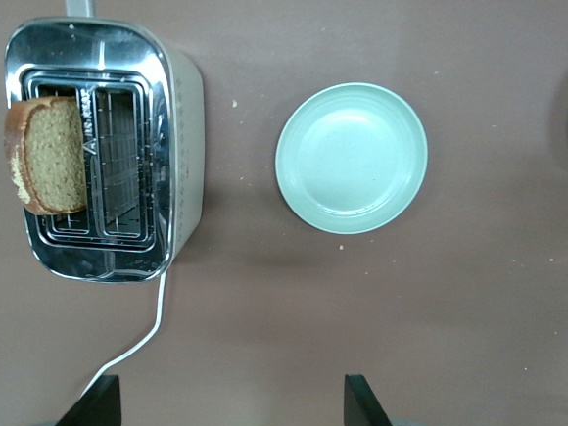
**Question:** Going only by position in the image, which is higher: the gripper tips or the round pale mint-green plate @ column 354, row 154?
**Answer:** the round pale mint-green plate @ column 354, row 154

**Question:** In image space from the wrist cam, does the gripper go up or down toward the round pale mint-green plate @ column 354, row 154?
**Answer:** up

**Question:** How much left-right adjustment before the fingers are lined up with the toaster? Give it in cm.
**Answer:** 9.8cm to the left

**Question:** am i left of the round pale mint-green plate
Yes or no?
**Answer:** yes

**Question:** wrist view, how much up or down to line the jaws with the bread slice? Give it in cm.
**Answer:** 14.4cm up

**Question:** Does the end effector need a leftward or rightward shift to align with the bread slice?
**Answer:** left

